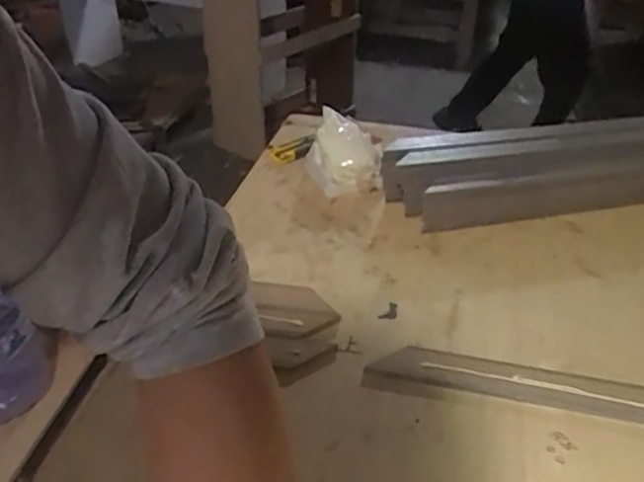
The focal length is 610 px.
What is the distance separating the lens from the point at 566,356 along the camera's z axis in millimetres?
669

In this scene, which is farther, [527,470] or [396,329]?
[396,329]

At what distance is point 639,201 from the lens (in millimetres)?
925

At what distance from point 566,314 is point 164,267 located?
58.3 cm

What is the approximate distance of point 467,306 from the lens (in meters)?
0.750

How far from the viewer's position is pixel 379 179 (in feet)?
3.016

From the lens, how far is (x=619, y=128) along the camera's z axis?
92.4 centimetres

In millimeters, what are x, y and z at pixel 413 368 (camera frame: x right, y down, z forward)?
(99, 139, 661)

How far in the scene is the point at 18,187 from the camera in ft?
0.776

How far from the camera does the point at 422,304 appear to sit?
0.766m

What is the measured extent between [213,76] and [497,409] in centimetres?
228.1

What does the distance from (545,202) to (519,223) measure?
0.049 m

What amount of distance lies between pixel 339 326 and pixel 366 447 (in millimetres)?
163

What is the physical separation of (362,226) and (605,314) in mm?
335

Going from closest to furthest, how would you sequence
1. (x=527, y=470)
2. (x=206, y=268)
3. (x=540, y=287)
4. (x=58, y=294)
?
1. (x=58, y=294)
2. (x=206, y=268)
3. (x=527, y=470)
4. (x=540, y=287)

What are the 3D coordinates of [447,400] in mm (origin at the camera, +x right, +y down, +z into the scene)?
(130, 164, 627)

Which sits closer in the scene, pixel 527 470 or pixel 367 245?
pixel 527 470

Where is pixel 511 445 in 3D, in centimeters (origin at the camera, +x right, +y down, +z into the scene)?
(18.1, 19.7, 58.4)

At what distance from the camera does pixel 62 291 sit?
254mm

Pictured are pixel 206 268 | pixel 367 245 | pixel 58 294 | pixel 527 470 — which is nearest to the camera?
pixel 58 294

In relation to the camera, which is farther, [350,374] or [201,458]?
[350,374]

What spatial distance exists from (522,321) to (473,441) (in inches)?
7.44

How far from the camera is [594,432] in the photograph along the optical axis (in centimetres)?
60.7
